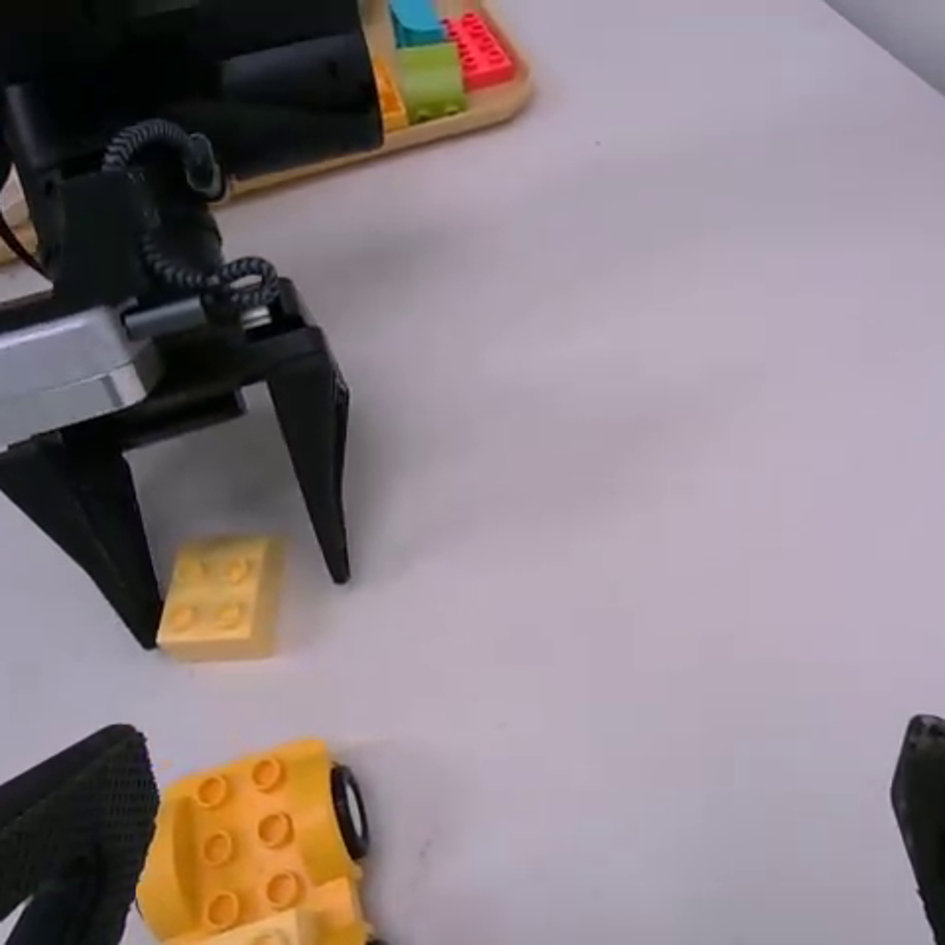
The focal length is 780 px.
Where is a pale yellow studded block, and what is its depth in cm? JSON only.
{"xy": [227, 579], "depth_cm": 26.4}
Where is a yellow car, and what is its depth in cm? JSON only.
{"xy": [262, 837], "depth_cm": 21.5}
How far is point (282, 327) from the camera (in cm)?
25.0
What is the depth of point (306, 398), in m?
0.244
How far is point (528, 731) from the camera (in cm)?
24.8
